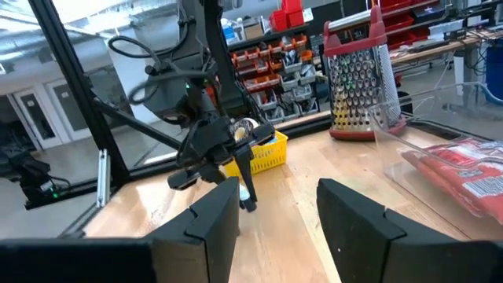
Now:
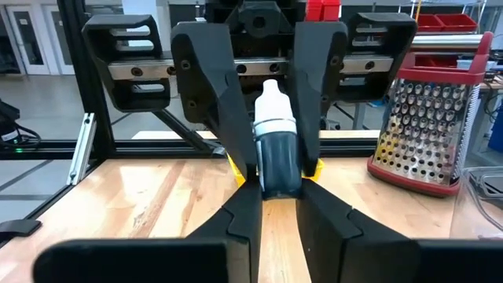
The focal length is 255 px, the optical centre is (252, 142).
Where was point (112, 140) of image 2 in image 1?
[125, 168]
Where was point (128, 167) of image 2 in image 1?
[141, 184]
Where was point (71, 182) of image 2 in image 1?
[101, 205]
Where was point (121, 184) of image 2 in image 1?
[138, 196]
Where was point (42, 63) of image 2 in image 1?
[53, 135]
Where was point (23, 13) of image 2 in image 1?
[29, 96]
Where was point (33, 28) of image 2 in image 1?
[40, 107]
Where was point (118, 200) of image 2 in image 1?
[137, 207]
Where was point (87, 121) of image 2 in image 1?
[102, 157]
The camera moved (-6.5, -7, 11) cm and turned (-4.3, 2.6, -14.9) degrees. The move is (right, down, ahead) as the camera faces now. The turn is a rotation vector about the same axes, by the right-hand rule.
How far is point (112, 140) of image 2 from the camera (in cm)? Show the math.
Same point in image 1: (125, 168)
Lens distortion: small
Without the rotation = (125, 168) rotated by (4.3, -2.6, 14.9) degrees = (110, 114)
Disparity in y = 114 - 140 = -26 px
Pixels from centre = 114 - 142 = -28 px
Depth = (focal length * move down - pixels from centre * move ahead) / disparity = (255 * (-7) - (-28) * 11) / (-26) = (-1785 - (-308)) / (-26) = -1477 / (-26) = 56.8 cm
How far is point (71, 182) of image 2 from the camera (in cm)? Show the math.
Same point in image 1: (101, 205)
Lens distortion: small
Without the rotation = (101, 205) rotated by (4.3, -2.6, 14.9) degrees = (78, 144)
Disparity in y = 144 - 182 = -38 px
Pixels from centre = 144 - 142 = 2 px
Depth = (focal length * move down - pixels from centre * move ahead) / disparity = (255 * (-7) - 2 * 11) / (-38) = (-1785 - 22) / (-38) = -1807 / (-38) = 47.6 cm
